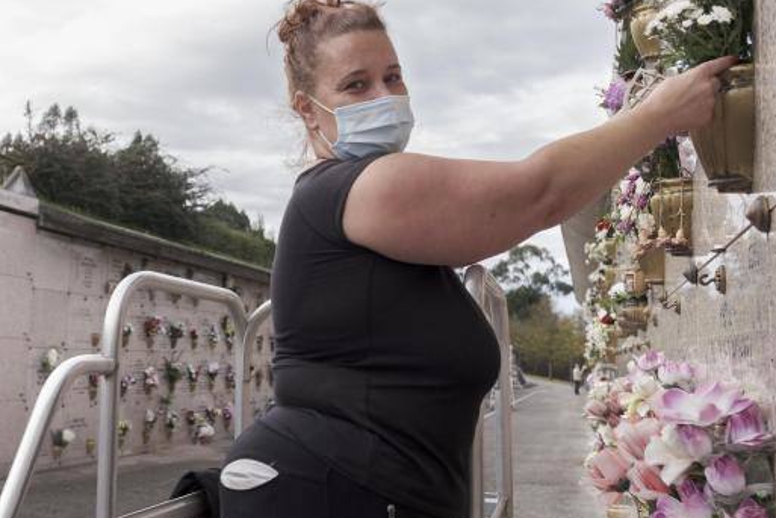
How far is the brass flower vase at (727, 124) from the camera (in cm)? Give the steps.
Edges: (737, 64), (736, 193)
True size ≈ 26.7 cm
Size in the image = √((737 − 736)² + (193 − 64)²) = 129 px
Focal length ≈ 920 px
Distance from the camera = focal length × true size / size in the image = 920 × 26.7 / 129 = 190.4 cm
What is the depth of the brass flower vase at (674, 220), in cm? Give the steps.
Edges: (673, 178), (673, 254)
True size ≈ 24.7 cm
Size in the image = 254 − 178 = 76 px
Distance from the camera = focal length × true size / size in the image = 920 × 24.7 / 76 = 299.0 cm
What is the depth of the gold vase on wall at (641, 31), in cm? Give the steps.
Edges: (643, 3), (648, 60)
True size ≈ 15.8 cm
Size in the image = √((648 − 643)² + (60 − 3)²) = 57 px
Distance from the camera = focal length × true size / size in the image = 920 × 15.8 / 57 = 255.0 cm
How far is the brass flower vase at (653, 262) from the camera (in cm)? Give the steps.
Edges: (653, 246), (653, 284)
True size ≈ 15.9 cm
Size in the image = 284 − 246 = 38 px
Distance from the camera = focal length × true size / size in the image = 920 × 15.9 / 38 = 384.9 cm
